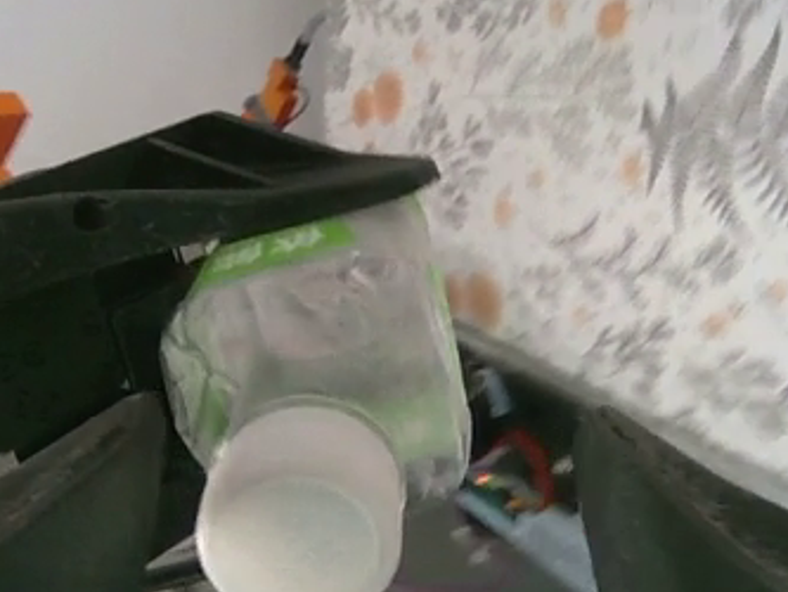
tool tip to the white cap at (304,505), distance please
Answer in mm. No need to be exact.

roughly 18 millimeters

